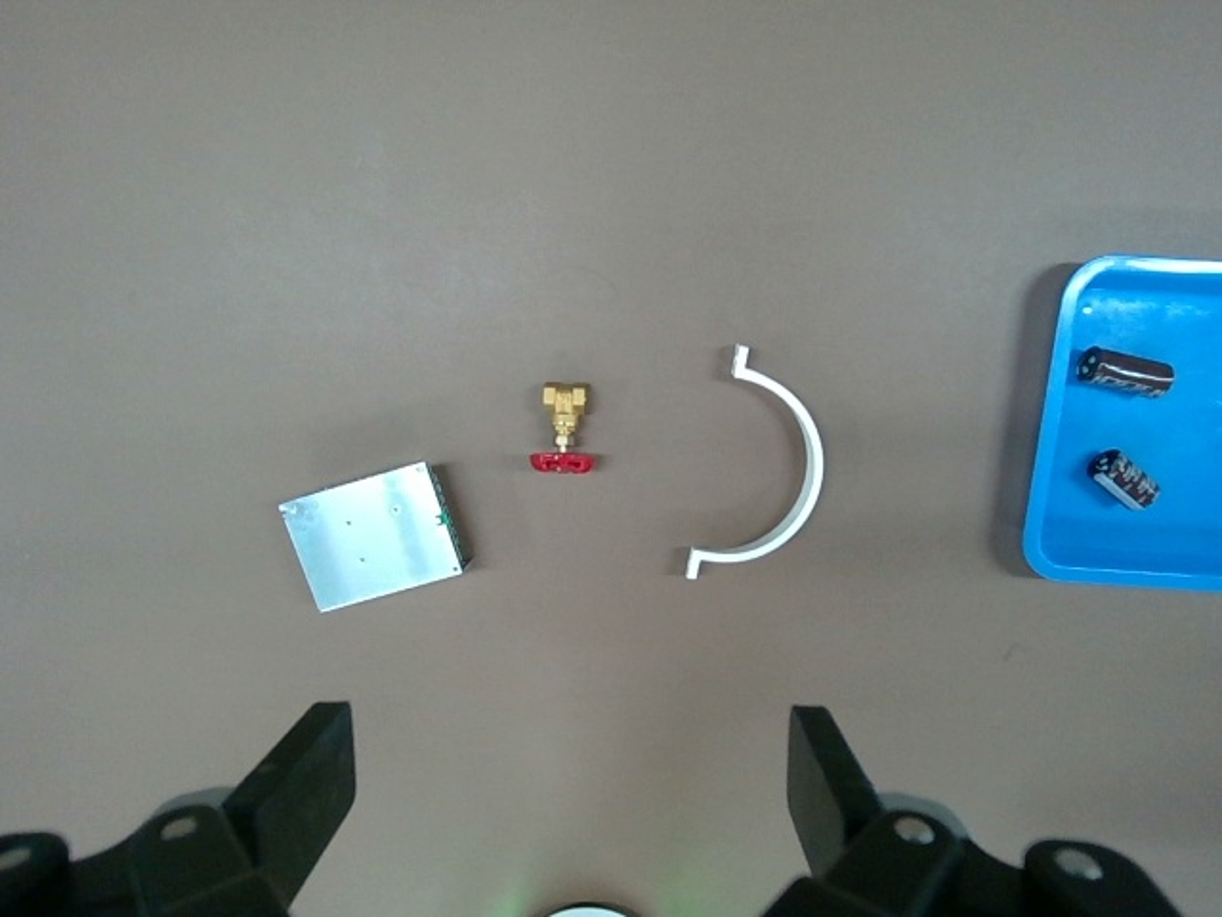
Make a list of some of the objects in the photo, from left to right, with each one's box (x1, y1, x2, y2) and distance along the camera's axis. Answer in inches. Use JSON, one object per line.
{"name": "silver metal box", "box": [281, 462, 470, 611], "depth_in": 24.0}
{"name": "brass valve", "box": [542, 382, 590, 453], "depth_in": 23.6}
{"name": "white curved handle", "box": [685, 344, 825, 579], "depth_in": 23.9}
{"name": "blue plastic tray", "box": [1023, 256, 1222, 590], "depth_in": 23.6}
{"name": "black cylindrical capacitor", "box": [1077, 348, 1174, 397], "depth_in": 22.9}
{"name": "black cylindrical capacitor", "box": [1088, 449, 1161, 510], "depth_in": 23.5}

